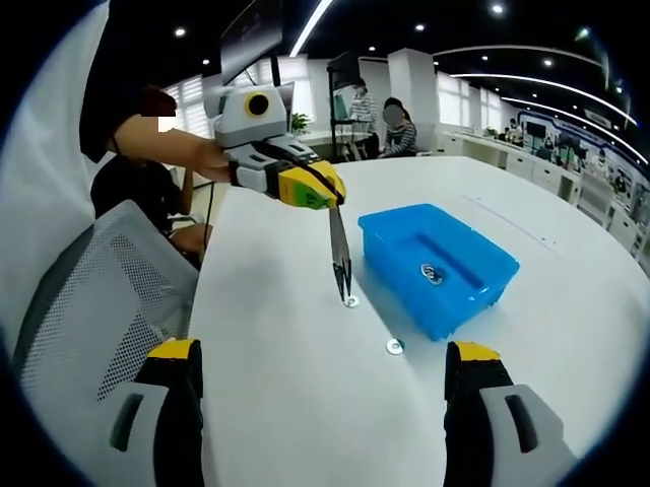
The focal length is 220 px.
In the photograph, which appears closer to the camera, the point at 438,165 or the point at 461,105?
the point at 438,165

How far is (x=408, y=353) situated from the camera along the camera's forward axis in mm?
156

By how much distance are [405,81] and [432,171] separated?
4006 mm

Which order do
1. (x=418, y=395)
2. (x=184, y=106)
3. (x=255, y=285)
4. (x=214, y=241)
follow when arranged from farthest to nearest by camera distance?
(x=184, y=106) > (x=214, y=241) > (x=255, y=285) > (x=418, y=395)

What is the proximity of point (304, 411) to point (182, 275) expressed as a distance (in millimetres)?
245

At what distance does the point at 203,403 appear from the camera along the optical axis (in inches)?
4.82

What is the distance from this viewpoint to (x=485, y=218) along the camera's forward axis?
0.34 m

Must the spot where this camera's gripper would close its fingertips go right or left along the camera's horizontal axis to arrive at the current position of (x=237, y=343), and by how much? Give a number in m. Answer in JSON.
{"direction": "left", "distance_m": 0.088}

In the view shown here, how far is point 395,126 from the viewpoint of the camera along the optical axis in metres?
1.87

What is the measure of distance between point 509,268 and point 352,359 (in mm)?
180

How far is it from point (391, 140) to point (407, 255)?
2214 mm

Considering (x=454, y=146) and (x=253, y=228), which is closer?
(x=253, y=228)

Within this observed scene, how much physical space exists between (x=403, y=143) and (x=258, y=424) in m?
2.29

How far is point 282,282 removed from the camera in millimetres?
248

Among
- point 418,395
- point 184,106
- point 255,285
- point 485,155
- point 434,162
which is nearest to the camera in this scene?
point 418,395

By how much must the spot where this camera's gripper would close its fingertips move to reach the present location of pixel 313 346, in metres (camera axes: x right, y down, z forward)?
(-0.015, 0.024, 0.048)

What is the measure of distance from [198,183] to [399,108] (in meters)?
4.05

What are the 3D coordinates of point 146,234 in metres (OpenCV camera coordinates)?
(-0.239, -0.018, 0.214)

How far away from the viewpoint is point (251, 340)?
0.18m

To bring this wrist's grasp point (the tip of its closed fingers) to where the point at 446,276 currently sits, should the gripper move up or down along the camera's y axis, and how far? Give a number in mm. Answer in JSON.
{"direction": "up", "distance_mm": 28}

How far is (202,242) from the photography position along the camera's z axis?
71.8 cm

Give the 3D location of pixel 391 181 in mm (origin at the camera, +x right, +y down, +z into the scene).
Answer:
(178, -181, 543)

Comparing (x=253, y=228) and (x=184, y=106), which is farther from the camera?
(x=184, y=106)

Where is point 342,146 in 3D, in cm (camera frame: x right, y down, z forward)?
(19.0, -113.0, 219.9)

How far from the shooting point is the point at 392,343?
0.550ft

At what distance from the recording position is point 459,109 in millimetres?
3789

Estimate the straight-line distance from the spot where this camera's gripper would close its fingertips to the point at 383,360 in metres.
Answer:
0.06
